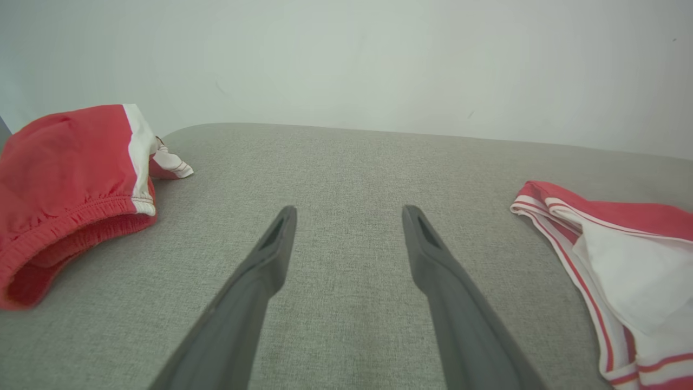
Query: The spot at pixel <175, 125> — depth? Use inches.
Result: 25.8 in.
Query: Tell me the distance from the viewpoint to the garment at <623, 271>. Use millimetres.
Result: 186 mm.
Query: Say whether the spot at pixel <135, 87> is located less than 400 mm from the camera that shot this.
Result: No.
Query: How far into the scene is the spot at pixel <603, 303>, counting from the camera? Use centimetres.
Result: 18.9 cm.
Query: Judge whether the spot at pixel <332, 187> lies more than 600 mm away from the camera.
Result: No.
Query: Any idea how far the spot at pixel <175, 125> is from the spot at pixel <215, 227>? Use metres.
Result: 0.571 m.
